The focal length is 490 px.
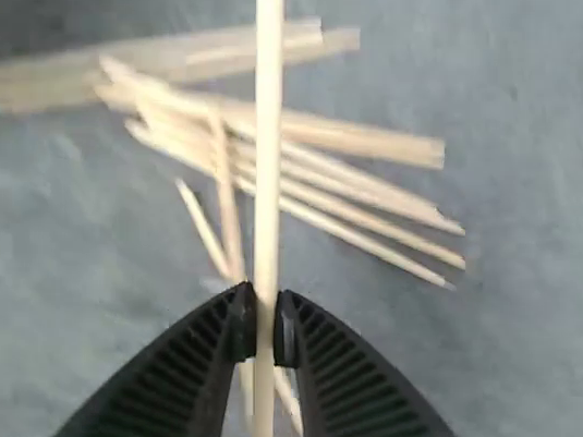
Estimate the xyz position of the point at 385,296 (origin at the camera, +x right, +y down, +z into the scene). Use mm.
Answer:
(55, 46, 290)

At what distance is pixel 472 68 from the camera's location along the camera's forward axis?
31.7cm

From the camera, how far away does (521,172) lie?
32.2 centimetres

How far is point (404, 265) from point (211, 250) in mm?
115

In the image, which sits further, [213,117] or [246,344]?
[213,117]

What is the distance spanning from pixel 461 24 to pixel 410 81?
0.174 ft

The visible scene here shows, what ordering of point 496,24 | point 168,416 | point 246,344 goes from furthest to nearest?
point 496,24
point 246,344
point 168,416

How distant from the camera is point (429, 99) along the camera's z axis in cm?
30.8

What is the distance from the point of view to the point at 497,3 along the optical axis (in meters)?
0.324

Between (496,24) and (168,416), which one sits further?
(496,24)

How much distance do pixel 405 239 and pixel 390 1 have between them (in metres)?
0.146

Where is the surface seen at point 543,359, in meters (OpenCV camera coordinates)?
(0.160, 0.089, 0.317)

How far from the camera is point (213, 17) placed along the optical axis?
0.277m

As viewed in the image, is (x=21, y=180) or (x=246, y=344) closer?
(x=246, y=344)

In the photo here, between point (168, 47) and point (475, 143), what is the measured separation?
0.194m

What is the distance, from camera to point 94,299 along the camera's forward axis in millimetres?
250

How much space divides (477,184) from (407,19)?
112 millimetres

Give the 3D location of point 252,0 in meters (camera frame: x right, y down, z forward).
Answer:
(-0.022, -0.124, 0.283)

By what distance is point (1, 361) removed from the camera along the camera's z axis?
23.8cm

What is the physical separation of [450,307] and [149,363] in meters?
0.241

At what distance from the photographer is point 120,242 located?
255 millimetres

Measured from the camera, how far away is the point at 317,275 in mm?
280

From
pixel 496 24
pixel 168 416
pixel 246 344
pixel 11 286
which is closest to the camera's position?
pixel 168 416
